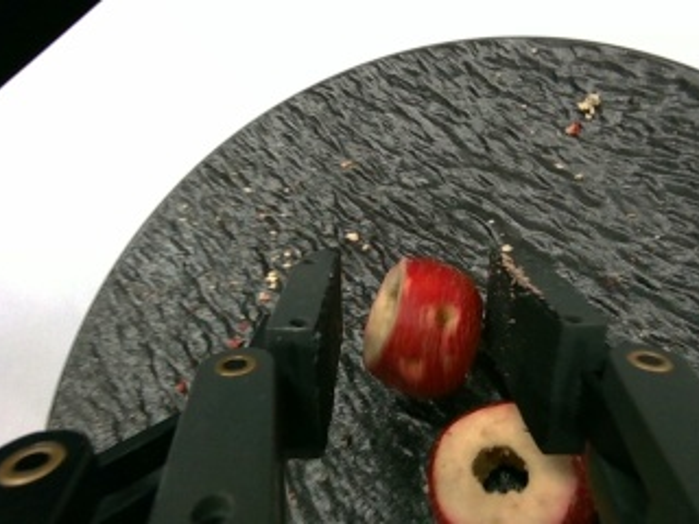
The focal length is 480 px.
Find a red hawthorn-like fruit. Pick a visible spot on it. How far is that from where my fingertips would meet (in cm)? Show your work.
Where the fingertips would meet: pixel (421, 289), depth: about 11.2 cm
Red hawthorn-like fruit: pixel (427, 308), depth: about 9.0 cm
Ahead = object depth - fingertip depth = 9.0 - 11.2 = -2.2 cm
Right of the fingertips: about -0.1 cm
Down from the fingertips: about 0.2 cm
Distance = sqrt(ahead^2 + right^2 + down^2) = sqrt((-2.2)^2 + (-0.1)^2 + 0.2^2) = 2.2 cm
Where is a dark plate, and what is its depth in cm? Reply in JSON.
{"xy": [682, 206], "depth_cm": 11.1}
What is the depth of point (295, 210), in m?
0.162
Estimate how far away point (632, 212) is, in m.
0.117
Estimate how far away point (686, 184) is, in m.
0.112
